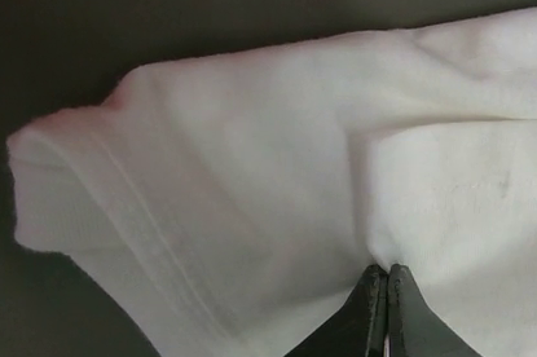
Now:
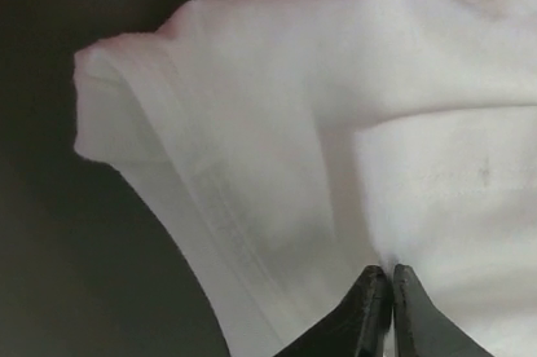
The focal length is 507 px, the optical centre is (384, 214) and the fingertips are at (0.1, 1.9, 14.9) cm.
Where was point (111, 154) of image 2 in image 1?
[59, 242]
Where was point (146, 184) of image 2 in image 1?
[103, 270]
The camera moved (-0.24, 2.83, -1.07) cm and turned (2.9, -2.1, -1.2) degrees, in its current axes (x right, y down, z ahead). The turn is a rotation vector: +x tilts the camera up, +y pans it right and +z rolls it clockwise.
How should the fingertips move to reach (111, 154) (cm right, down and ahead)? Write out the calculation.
Same point in image 1: (59, 242)
Lens distortion: small
With the camera's turn undone = (59, 242) rotated by (-2.9, 2.1, 1.2) degrees = (83, 260)
Shift in y = 260 − 154 = 106 px
Pixels from centre = 260 − 214 = 46 px
Depth = (focal length × move down − pixels from centre × move ahead) ÷ shift = (507 × 2.83 − 46 × (-1.07)) ÷ 106 = (1434.81 − (-49.22)) ÷ 106 = 1484.03 ÷ 106 = 14.0 cm
Right of the camera = (x − centre x) × depth ÷ focal length = (111 − 384) × 14.0 ÷ 507 = -7.5 cm
Down from the camera = (y − centre y) × depth ÷ focal length = (154 − 214) × 14.0 ÷ 507 = -1.7 cm
From the fingertips = (right, down, depth) − fingertips = (-7.5, -1.7, 14.0) − (0.1, 1.9, 14.9) = (-7.6, -3.6, -0.9) cm
Between the fingers? no
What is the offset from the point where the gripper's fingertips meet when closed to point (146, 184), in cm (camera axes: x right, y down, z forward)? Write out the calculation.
Same point in image 1: (103, 270)
Lens distortion: small
With the camera's turn undone = (103, 270) rotated by (-2.9, 2.1, 1.2) degrees = (124, 289)
Shift in y = 289 − 184 = 105 px
Pixels from centre = 289 − 214 = 75 px
Depth = (focal length × move down − pixels from centre × move ahead) ÷ shift = (507 × 2.83 − 75 × (-1.07)) ÷ 105 = (1434.81 − (-80.25)) ÷ 105 = 1515.06 ÷ 105 = 14.4 cm
Right of the camera = (x − centre x) × depth ÷ focal length = (146 − 384) × 14.4 ÷ 507 = -6.8 cm
Down from the camera = (y − centre y) × depth ÷ focal length = (184 − 214) × 14.4 ÷ 507 = -0.9 cm
From the fingertips = (right, down, depth) − fingertips = (-6.8, -0.9, 14.4) − (0.1, 1.9, 14.9) = (-6.9, -2.8, -0.5) cm
Between the fingers? no
